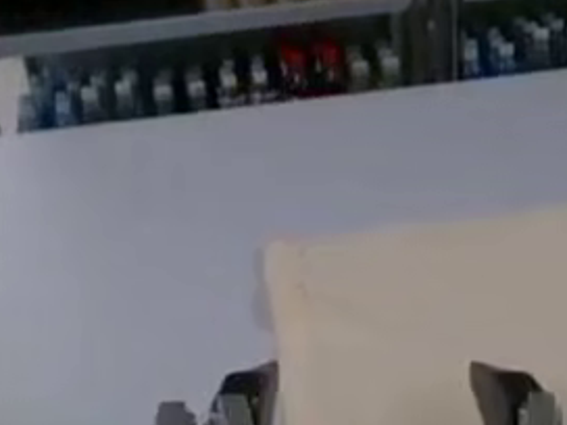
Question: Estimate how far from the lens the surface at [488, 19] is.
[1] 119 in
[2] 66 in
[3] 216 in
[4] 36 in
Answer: 2

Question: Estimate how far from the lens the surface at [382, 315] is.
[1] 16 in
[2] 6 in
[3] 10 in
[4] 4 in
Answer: 1

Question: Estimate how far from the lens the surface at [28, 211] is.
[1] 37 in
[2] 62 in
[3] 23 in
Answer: 3

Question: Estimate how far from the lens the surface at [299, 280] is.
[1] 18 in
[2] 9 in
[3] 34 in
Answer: 1

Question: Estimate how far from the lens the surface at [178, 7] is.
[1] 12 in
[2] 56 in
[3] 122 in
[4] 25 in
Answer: 2

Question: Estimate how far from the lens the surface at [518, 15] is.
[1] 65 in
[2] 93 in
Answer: 1

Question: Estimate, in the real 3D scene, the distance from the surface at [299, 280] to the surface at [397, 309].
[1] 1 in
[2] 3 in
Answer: 2

